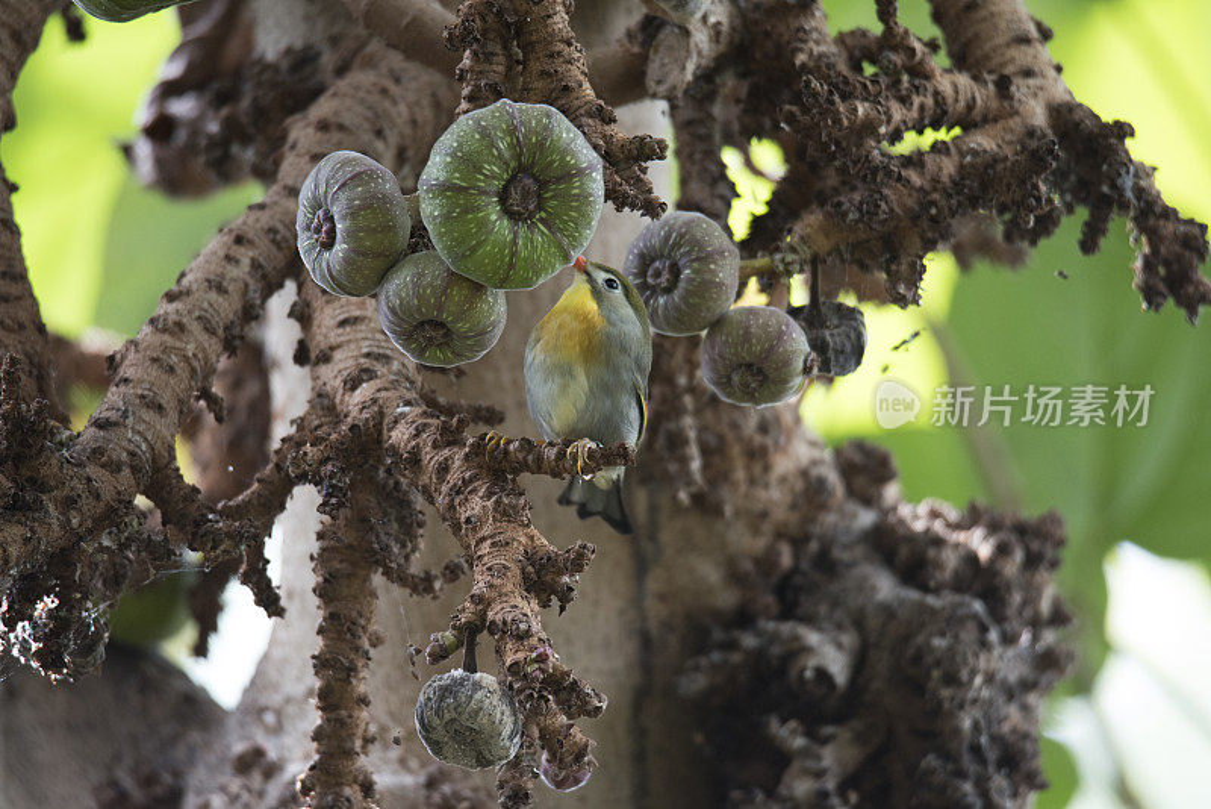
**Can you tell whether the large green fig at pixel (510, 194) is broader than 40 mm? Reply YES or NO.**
YES

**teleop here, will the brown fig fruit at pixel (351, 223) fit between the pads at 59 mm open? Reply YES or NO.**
YES

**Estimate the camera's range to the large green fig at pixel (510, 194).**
about 675 mm

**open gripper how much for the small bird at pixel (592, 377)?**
about 49 mm

